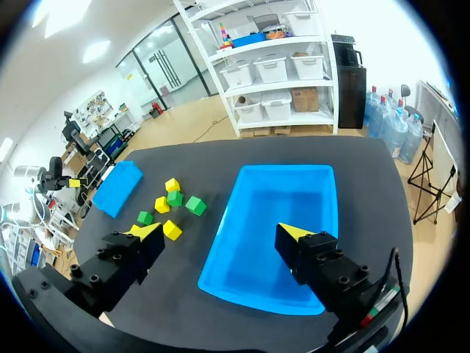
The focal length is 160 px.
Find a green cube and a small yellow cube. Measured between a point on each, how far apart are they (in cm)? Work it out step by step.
Green cube: at (194, 204), depth ≈ 33.3 cm
Small yellow cube: at (172, 185), depth ≈ 40.9 cm
Offset in the image plane ≈ 8.6 cm
Depth offset = 40.9 − 33.3 = 7.6 cm
Straight-line distance = √(offset in the image plane² + depth offset²) = √(8.6² + 7.6²) = 11.5 cm
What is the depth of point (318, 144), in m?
0.35
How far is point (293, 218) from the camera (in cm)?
25.7
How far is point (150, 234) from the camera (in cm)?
9.3
